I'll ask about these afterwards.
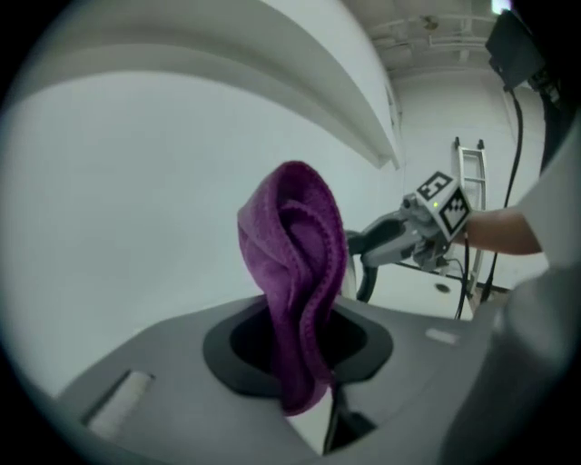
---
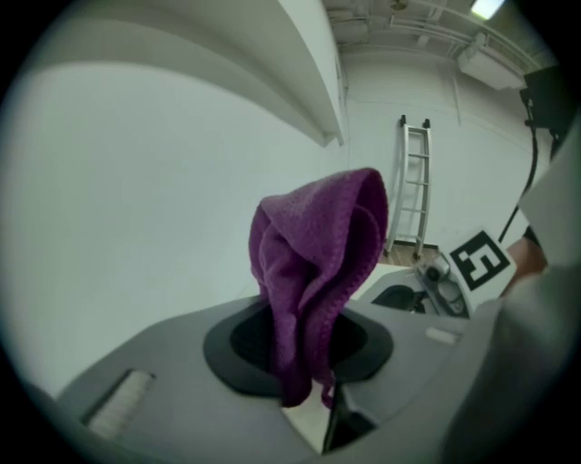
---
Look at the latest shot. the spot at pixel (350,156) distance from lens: 132.2 cm
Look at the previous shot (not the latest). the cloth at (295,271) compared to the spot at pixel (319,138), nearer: the cloth at (295,271)
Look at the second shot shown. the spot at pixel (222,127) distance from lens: 20.4 cm
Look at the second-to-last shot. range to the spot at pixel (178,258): 23.5 cm
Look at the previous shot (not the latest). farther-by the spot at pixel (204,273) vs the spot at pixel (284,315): 19.9 cm
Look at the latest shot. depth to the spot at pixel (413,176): 123.7 cm
